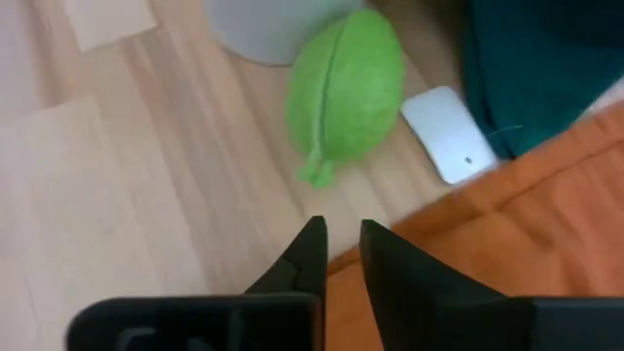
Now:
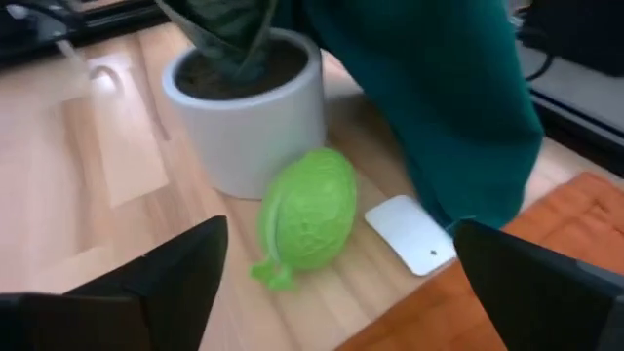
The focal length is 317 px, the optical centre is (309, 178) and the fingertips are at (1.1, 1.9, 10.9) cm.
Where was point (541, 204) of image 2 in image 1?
[594, 122]
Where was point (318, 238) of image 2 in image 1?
[373, 131]
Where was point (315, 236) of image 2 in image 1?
[370, 129]
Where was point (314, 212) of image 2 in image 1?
[370, 99]
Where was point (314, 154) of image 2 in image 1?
[362, 17]
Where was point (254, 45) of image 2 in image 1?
out of view
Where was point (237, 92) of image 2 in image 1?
out of view
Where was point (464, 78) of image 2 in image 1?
out of view
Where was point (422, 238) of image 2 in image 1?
[461, 142]
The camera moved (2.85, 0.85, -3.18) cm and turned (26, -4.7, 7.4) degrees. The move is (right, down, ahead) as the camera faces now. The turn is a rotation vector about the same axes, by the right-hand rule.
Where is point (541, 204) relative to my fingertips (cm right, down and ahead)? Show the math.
Same point in image 1: (594, 122)
Lens distortion: small
Without the rotation = (594, 122) rotated by (-26, 4.7, -7.4) degrees = (643, 228)
Shift in x = 643 - 541 = 102 px
Pixels from centre = 643 - 309 = 334 px
Depth = (focal length * move right - pixels from centre * move ahead) / shift = (317 * 2.85 - 334 * (-3.18)) / 102 = (903.45 - (-1062.12)) / 102 = 1965.57 / 102 = 19.3 cm
Right of the camera ≈ 14.3 cm
Down from the camera ≈ 1.6 cm
From the fingertips = (right, down, depth) - fingertips = (14.3, 1.6, 19.3) - (1.1, 1.9, 10.9) = (13.2, -0.3, 8.4) cm
Between the fingers? no
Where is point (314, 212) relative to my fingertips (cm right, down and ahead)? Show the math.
Same point in image 1: (370, 99)
Lens distortion: small
Without the rotation = (370, 99) rotated by (-26, 4.7, -7.4) degrees = (395, 236)
Shift in x = 395 - 314 = 81 px
Pixels from centre = 395 - 309 = 86 px
Depth = (focal length * move right - pixels from centre * move ahead) / shift = (317 * 2.85 - 86 * (-3.18)) / 81 = (903.45 - (-273.48)) / 81 = 1176.93 / 81 = 14.5 cm
Right of the camera = (x - centre x) * depth / focal length = (314 - 309) * 14.5 / 317 = 0.2 cm
Down from the camera = (y - centre y) * depth / focal length = (212 - 178) * 14.5 / 317 = 1.6 cm
From the fingertips = (right, down, depth) - fingertips = (0.2, 1.6, 14.5) - (1.1, 1.9, 10.9) = (-0.9, -0.3, 3.6) cm
Between the fingers? no
